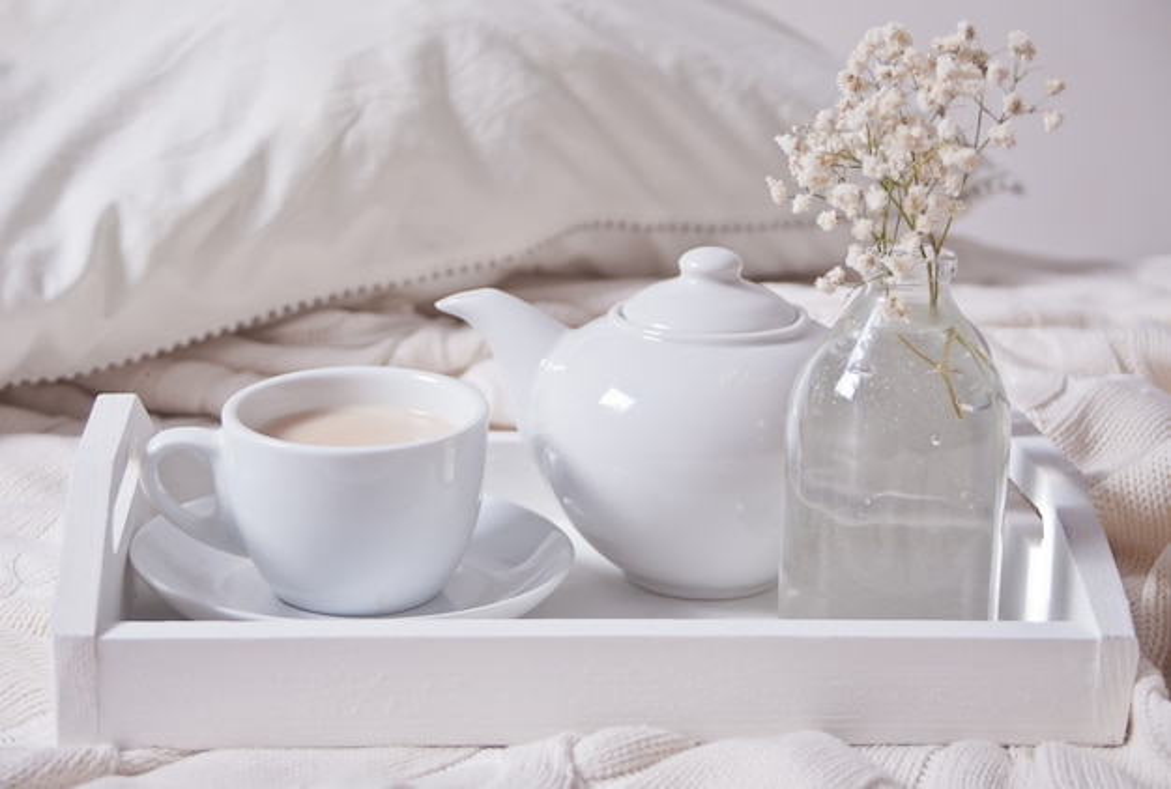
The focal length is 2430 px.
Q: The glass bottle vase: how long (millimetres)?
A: ~128 mm
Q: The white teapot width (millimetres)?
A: ~153 mm
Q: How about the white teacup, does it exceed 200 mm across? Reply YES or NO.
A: NO
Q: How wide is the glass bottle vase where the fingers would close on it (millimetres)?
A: ~77 mm
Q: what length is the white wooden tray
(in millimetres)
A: ~367 mm
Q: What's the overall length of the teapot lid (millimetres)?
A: ~67 mm
